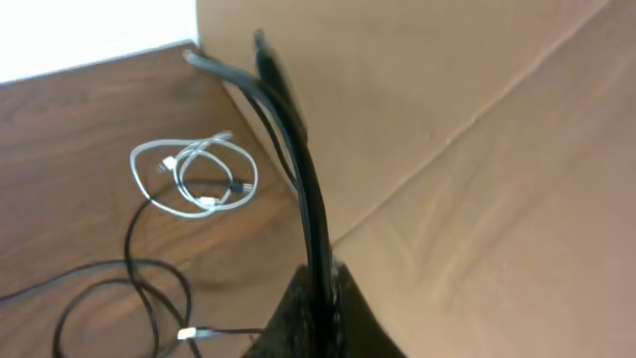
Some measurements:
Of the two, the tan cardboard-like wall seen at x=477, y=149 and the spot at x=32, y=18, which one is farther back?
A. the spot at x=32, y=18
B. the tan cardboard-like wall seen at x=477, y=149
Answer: A.
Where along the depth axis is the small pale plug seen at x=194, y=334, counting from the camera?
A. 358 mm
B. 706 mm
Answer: A.
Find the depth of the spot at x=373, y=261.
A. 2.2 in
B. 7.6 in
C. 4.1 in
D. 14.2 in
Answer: D.
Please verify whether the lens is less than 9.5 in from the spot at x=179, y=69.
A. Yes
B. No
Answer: B.
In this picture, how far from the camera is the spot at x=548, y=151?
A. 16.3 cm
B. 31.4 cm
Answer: A.
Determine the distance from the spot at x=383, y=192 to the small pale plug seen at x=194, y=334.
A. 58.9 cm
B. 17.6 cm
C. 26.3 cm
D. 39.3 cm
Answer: C.
